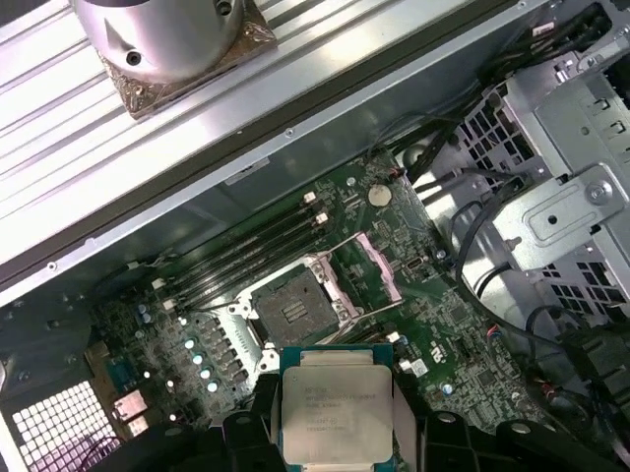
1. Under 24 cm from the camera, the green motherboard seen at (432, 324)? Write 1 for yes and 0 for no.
0
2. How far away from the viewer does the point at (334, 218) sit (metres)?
0.344 m
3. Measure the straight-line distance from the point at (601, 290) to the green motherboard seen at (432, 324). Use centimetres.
12.5 cm
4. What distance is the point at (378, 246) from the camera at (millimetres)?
341 mm
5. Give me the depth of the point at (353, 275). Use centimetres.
33.9 cm
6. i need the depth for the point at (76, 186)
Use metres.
0.375 m
